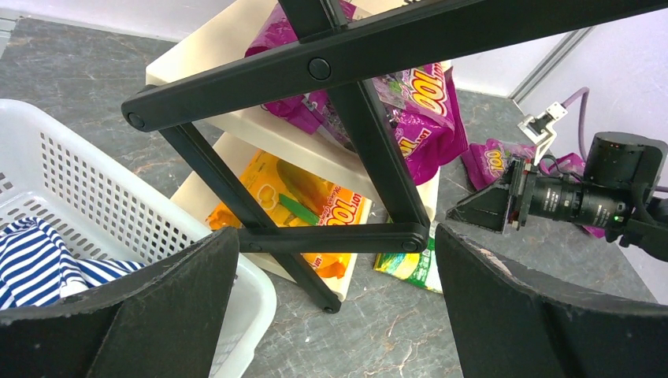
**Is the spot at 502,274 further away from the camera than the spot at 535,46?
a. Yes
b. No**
b

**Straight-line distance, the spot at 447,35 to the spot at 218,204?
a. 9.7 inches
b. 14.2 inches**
b

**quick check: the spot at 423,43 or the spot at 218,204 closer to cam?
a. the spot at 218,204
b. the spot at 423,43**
b

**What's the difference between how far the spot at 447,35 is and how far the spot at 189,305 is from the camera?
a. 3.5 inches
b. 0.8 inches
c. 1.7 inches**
c

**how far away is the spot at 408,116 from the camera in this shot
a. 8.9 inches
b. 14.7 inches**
a

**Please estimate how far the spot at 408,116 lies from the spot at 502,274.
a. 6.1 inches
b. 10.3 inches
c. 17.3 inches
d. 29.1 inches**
a

